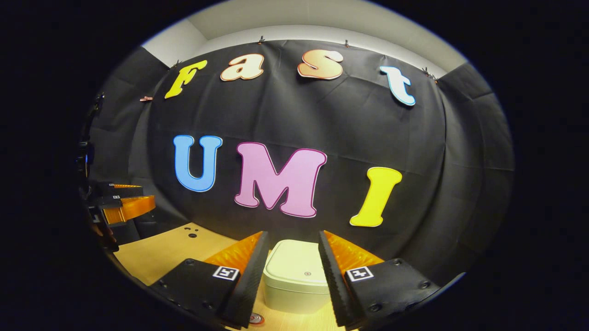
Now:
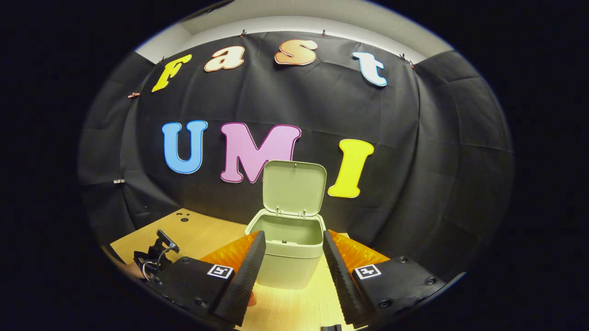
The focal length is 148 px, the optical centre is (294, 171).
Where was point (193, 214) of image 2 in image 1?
[203, 230]
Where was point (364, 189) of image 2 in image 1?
[387, 218]
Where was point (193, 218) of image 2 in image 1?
[202, 235]
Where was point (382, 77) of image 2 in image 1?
[410, 95]
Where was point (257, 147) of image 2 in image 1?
[277, 172]
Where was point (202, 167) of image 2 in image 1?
[214, 186]
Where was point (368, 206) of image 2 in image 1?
[388, 233]
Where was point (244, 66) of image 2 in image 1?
[263, 77]
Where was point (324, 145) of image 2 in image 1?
[350, 173]
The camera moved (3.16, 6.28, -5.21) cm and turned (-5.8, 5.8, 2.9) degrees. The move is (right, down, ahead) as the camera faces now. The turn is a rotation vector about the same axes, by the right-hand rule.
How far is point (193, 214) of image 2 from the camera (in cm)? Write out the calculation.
In image 1: (203, 230)
Lens distortion: too large to triangulate
Depth by eye ≈ 77.5 cm
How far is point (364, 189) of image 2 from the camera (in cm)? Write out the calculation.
In image 1: (387, 218)
Lens distortion: too large to triangulate
Depth by eye ≈ 63.2 cm
